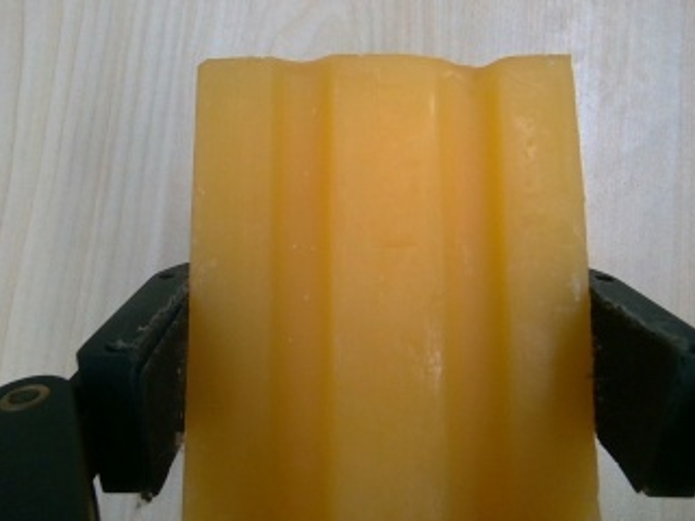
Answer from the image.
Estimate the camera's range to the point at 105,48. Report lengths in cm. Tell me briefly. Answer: The point at 105,48 appears at a camera distance of 18.0 cm.
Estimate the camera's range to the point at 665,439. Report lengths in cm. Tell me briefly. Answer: The point at 665,439 appears at a camera distance of 6.9 cm.
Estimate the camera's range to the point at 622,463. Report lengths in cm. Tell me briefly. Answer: The point at 622,463 appears at a camera distance of 7.7 cm.
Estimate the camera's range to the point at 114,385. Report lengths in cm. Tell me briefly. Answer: The point at 114,385 appears at a camera distance of 6.4 cm.
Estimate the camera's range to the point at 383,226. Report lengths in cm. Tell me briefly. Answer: The point at 383,226 appears at a camera distance of 7.7 cm.
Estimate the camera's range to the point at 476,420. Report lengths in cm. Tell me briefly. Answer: The point at 476,420 appears at a camera distance of 7.5 cm.
